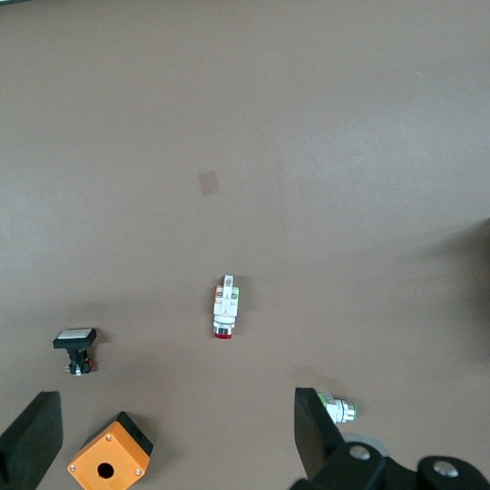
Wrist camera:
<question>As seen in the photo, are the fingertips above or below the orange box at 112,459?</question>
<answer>above</answer>
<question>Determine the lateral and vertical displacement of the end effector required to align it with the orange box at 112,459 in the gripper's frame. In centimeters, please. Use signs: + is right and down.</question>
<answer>(-10.7, 23.1)</answer>
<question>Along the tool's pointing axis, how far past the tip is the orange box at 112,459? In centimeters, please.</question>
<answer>31.1</answer>
